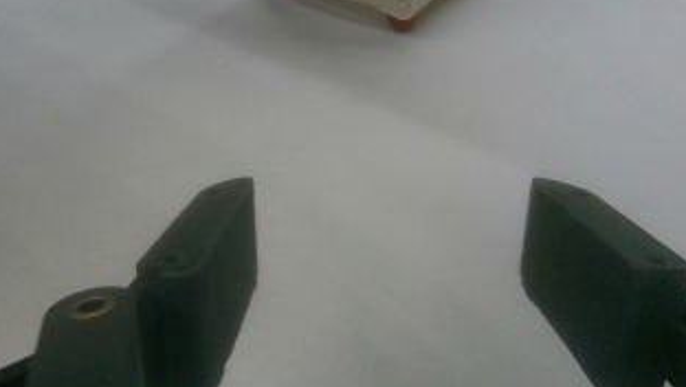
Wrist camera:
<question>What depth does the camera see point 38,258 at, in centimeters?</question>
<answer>approximately 19.0 cm</answer>
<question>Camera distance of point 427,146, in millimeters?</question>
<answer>approximately 217 mm</answer>
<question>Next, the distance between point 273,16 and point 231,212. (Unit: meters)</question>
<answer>approximately 0.241 m</answer>
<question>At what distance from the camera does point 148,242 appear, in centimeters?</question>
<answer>approximately 19.1 cm</answer>
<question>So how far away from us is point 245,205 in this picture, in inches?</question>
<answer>approximately 3.6 in</answer>
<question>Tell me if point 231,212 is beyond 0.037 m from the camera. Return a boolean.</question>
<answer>true</answer>
